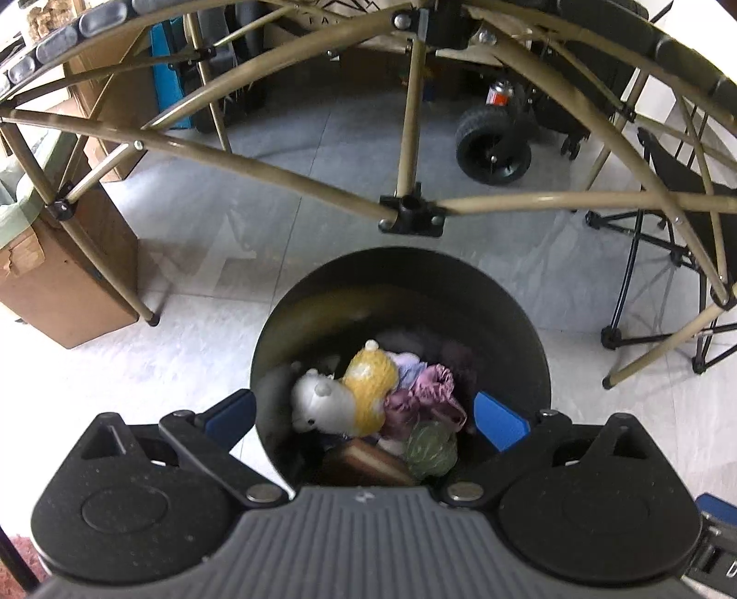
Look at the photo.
Between the crumpled purple cloth at pixel (426, 399) and the black bin at pixel (401, 295), the object deeper in the scene is the crumpled purple cloth.
The distance from the camera to the wheeled cart at pixel (493, 148) is twenty-four inches.
The depth of the yellow knitted toy at pixel (371, 385) is fifteen inches.
The depth of the white soft toy at pixel (323, 406) is thirteen inches.
The white soft toy at pixel (323, 406) and pixel (578, 63) are twenty-five inches apart.
A string stretched from the green crumpled ball at pixel (431, 449) to the yellow knitted toy at pixel (371, 385) would measure four inches.
